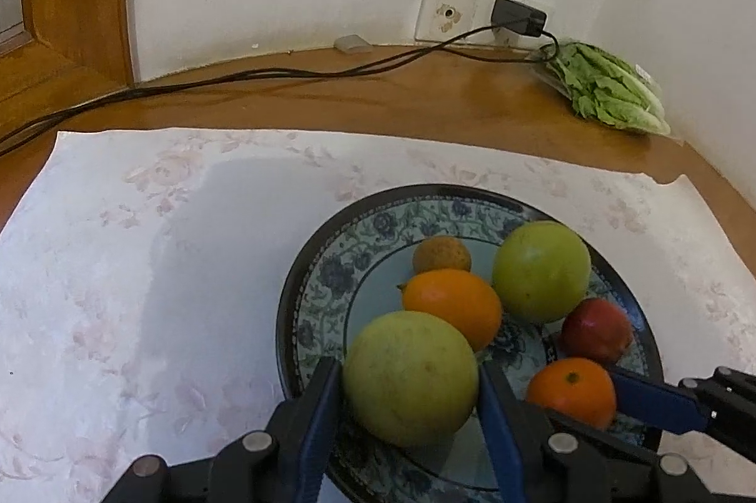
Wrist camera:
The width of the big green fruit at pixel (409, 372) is 0.04 metres.
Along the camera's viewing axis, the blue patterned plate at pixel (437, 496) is 0.11 metres out.
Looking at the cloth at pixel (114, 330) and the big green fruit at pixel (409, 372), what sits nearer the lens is the big green fruit.
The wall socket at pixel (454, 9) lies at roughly 0.41 metres from the camera.
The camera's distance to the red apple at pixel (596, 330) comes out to 0.15 metres.
